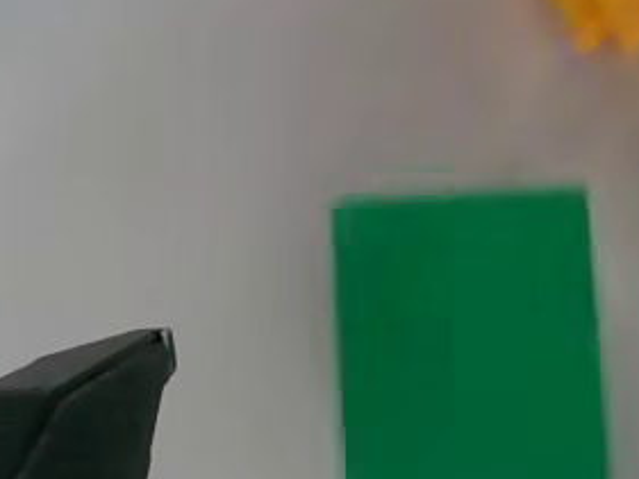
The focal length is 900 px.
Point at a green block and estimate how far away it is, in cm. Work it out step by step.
Position in the image: (467, 291)
Edges: (342, 371), (599, 358)
Apparent size = sqrt((599 - 342)^2 + (371 - 358)^2) = 257 px
Actual size: about 3.1 cm
Distance = focal length * actual size / apparent size = 900 * 3.1 / 257 = 10.9 cm
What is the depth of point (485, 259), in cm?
10.9
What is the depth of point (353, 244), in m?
0.11
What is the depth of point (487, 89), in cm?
14.4
